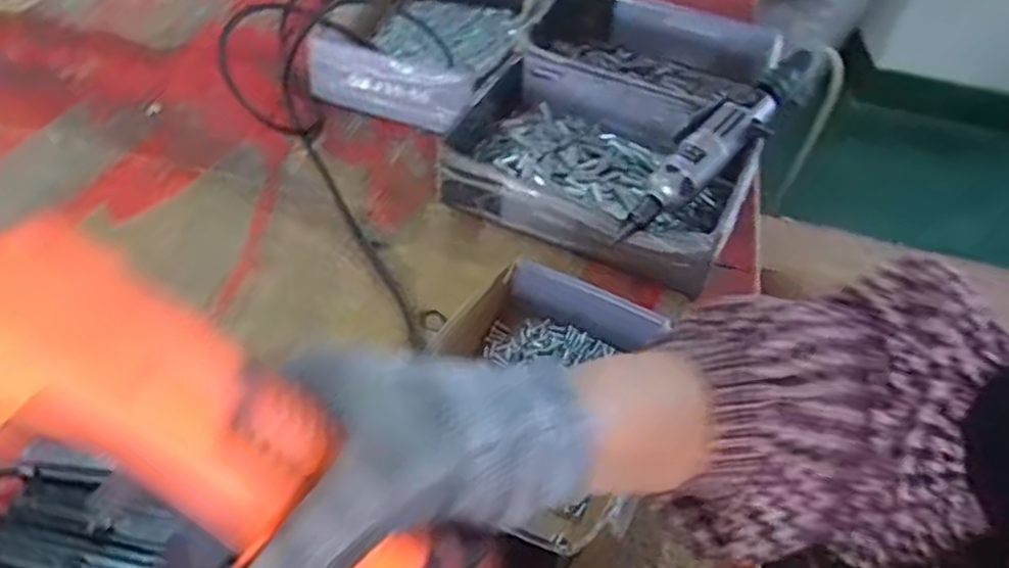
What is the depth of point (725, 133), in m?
0.61
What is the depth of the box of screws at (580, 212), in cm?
66.6
